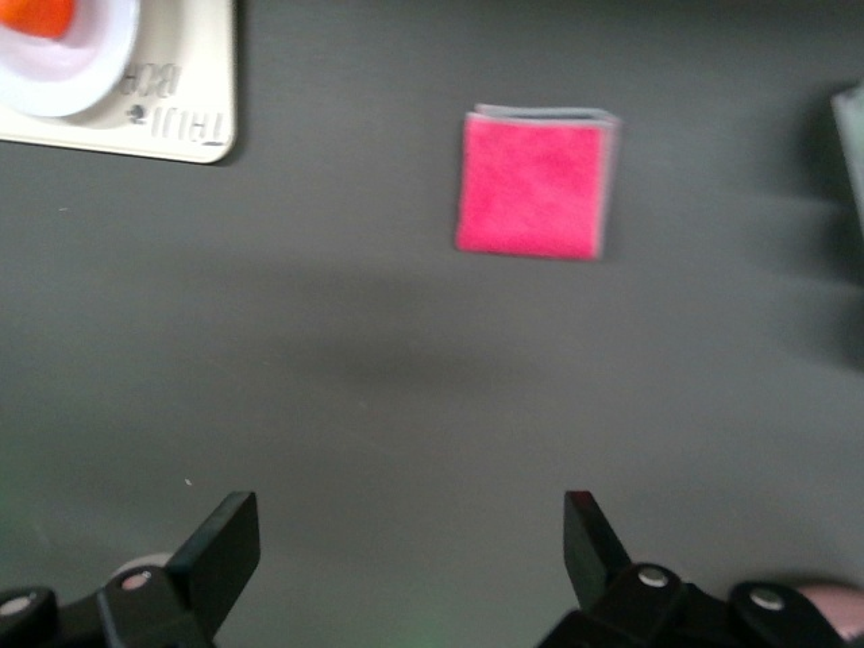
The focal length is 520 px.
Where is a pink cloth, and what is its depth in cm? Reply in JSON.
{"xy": [535, 172], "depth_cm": 43.7}
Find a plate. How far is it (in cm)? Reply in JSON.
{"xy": [51, 77], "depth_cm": 51.4}
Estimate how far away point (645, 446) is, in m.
0.499
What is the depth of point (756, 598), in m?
0.096
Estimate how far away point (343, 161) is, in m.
0.482
